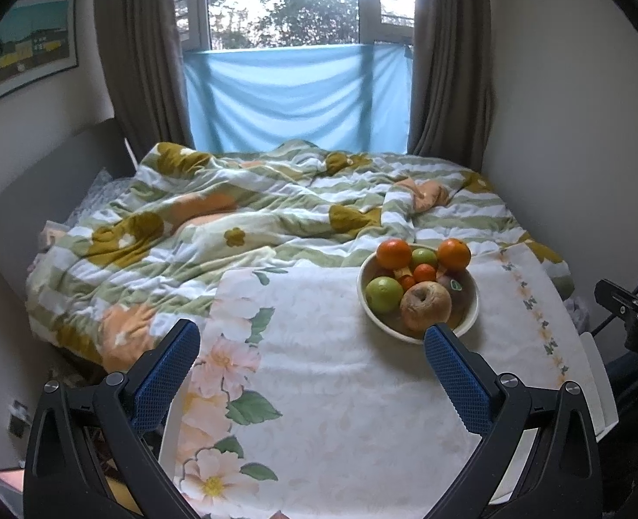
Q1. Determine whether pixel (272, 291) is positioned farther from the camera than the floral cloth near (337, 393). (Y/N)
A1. Y.

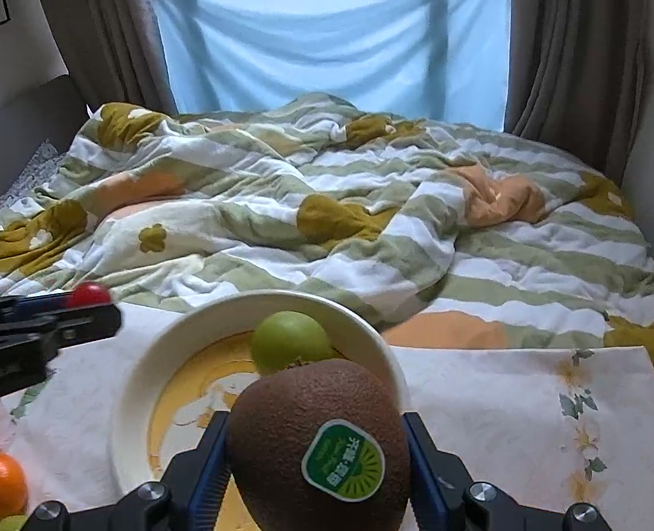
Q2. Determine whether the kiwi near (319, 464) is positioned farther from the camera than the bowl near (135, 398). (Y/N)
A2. N.

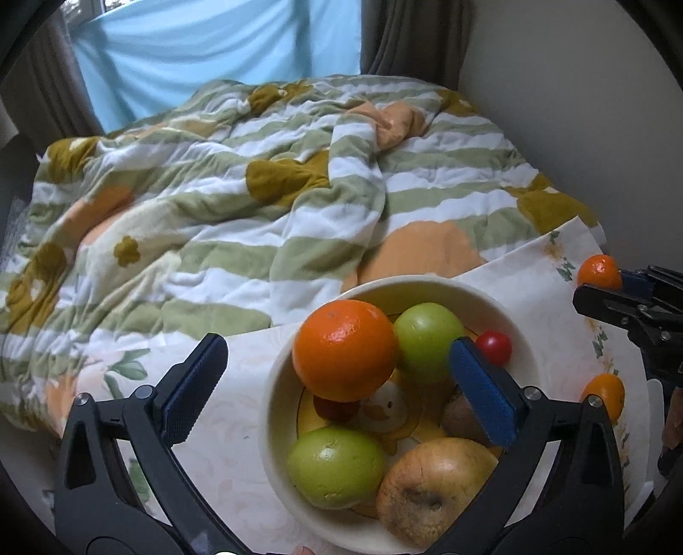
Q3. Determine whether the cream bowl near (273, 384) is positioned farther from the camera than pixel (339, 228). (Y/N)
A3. N.

